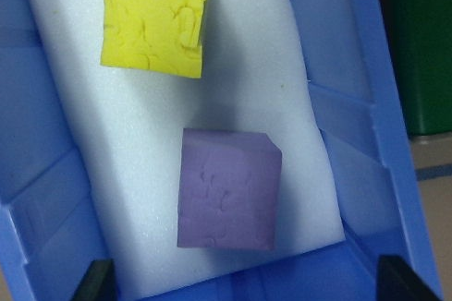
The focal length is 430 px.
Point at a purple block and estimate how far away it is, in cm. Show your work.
Pixel: (226, 189)
Edge pixels: (179, 187), (277, 193)
Size in the image = √((277 − 179)² + (193 − 187)²) = 98 px
Physical size ≈ 5.5 cm
Depth = focal length × physical size ÷ size in the image = 430 × 5.5 ÷ 98 = 24.1 cm
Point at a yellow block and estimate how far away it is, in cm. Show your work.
Pixel: (152, 14)
Edge pixels: (104, 9), (202, 20)
Size in the image = √((202 − 104)² + (20 − 9)²) = 99 px
Physical size ≈ 5.3 cm
Depth = focal length × physical size ÷ size in the image = 430 × 5.3 ÷ 99 = 23.0 cm
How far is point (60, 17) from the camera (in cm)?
28.9
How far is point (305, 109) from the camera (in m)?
0.301
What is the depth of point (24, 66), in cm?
26.4
